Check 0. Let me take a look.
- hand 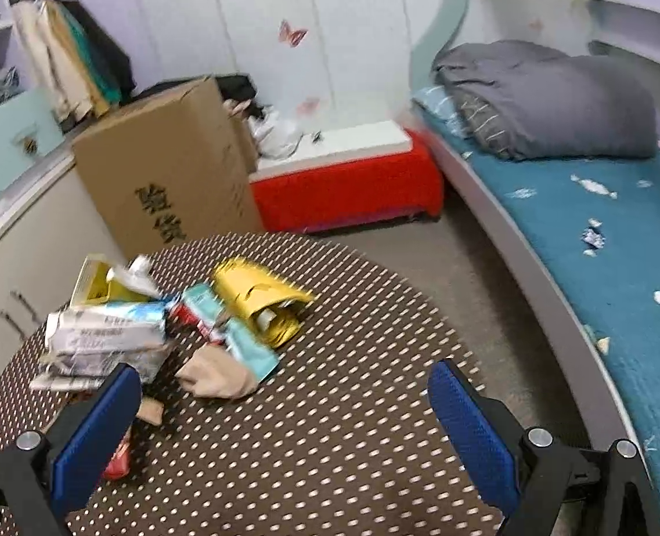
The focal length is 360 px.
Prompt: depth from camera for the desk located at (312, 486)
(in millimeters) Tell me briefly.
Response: 212 millimetres, roughly.

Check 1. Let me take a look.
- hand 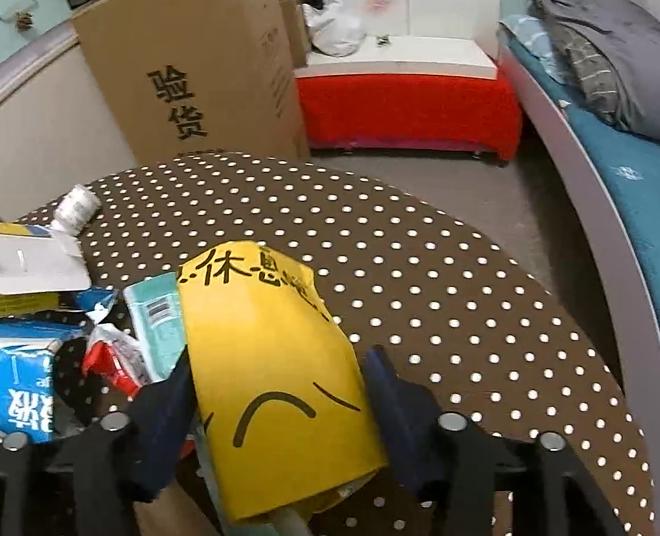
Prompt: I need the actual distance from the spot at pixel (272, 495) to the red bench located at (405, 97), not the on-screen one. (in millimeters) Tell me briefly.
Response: Roughly 1215 millimetres.

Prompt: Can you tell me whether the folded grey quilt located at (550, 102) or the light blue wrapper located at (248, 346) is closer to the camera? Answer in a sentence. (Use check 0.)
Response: That would be the light blue wrapper.

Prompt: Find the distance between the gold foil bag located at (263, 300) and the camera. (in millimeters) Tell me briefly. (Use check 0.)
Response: About 290 millimetres.

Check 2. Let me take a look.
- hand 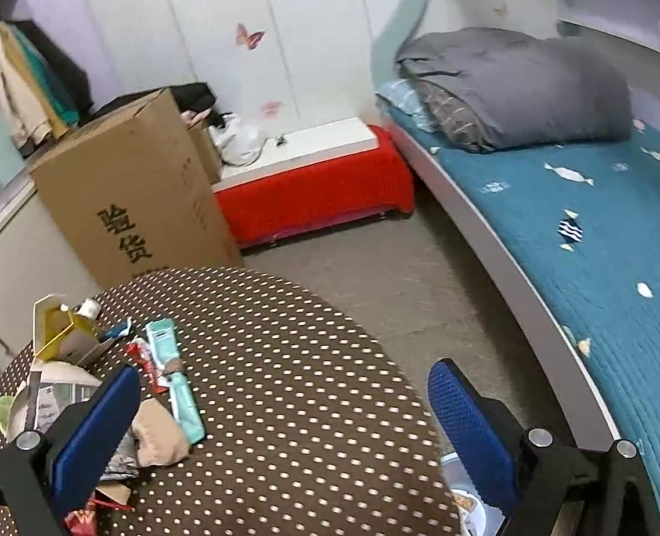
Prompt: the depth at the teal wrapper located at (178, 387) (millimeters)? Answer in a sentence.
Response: Its depth is about 281 millimetres.

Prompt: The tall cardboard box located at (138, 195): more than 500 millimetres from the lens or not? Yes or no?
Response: yes

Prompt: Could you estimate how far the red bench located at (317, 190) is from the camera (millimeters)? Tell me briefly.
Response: 1420 millimetres or so.

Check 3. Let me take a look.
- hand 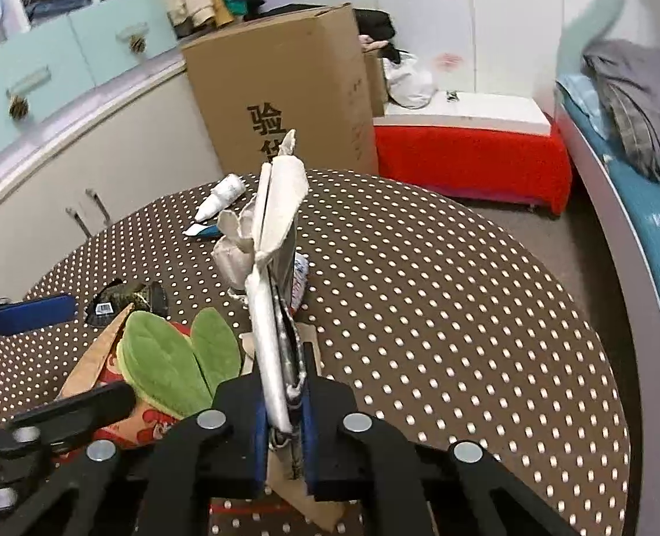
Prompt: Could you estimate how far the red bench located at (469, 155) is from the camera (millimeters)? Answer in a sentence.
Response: I'd estimate 1220 millimetres.

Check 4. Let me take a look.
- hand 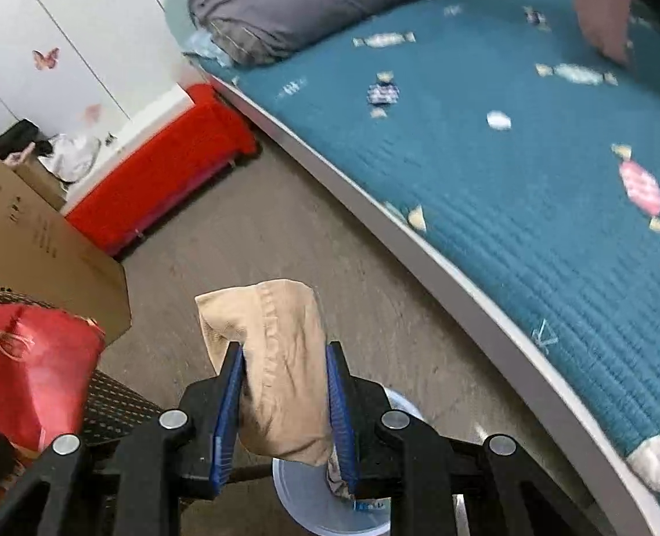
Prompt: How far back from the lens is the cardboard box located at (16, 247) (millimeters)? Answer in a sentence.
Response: It's roughly 773 millimetres from the lens.

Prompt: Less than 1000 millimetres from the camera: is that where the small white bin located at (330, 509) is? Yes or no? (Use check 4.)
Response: yes

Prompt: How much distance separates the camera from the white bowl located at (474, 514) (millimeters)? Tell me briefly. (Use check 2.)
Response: 644 millimetres, roughly.

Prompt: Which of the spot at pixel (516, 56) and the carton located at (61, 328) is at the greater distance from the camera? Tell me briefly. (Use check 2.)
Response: The spot at pixel (516, 56), by depth.

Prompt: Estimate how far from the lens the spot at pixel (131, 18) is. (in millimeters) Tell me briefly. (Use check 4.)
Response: Roughly 1054 millimetres from the viewpoint.

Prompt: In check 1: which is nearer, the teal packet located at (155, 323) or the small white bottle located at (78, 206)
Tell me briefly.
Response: The teal packet, it seems.

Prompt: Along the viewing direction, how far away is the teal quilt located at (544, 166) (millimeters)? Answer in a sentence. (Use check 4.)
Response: It's roughly 430 millimetres from the lens.

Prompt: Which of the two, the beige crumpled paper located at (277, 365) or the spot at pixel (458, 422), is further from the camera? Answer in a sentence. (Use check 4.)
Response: The spot at pixel (458, 422) is further away.

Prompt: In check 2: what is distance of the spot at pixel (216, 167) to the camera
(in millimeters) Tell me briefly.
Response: About 1351 millimetres from the camera.

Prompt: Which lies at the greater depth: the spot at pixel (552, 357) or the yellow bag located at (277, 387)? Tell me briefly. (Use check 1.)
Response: The spot at pixel (552, 357).

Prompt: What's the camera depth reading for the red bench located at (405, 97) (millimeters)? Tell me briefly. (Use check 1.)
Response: Depth: 1082 millimetres.

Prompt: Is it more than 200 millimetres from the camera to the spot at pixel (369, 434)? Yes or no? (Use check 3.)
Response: no

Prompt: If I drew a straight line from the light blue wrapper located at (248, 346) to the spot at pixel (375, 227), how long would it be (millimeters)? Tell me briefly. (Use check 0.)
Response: Straight line: 1400 millimetres.

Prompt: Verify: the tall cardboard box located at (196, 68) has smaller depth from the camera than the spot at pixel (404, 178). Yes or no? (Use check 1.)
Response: yes

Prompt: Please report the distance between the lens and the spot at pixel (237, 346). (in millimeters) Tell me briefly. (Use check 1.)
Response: Maybe 98 millimetres.

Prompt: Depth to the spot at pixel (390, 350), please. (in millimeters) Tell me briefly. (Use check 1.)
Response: Maybe 143 millimetres.

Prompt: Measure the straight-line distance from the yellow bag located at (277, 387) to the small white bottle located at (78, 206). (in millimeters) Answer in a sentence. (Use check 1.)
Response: It comes to 203 millimetres.

